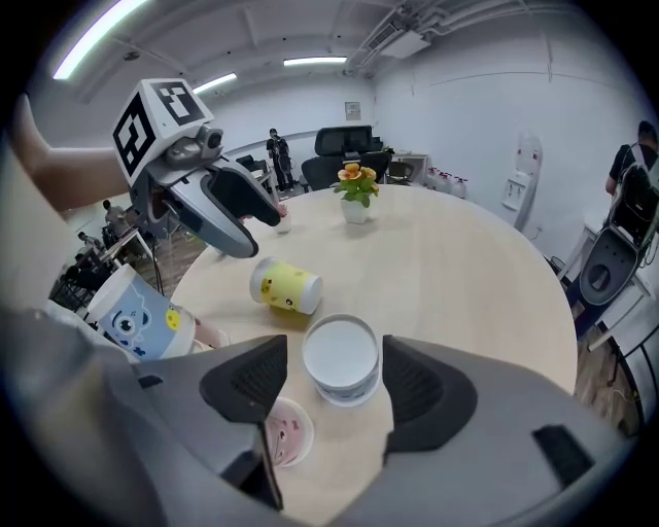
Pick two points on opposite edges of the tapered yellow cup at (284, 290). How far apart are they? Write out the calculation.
Actual span ≈ 5.9 cm
Endpoints: (279, 308), (293, 266)
Span in pixels = √((293 - 279)² + (308 - 266)²) = 44 px
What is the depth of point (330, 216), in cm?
46.6
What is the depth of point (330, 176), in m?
0.800
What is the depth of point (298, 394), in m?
0.136
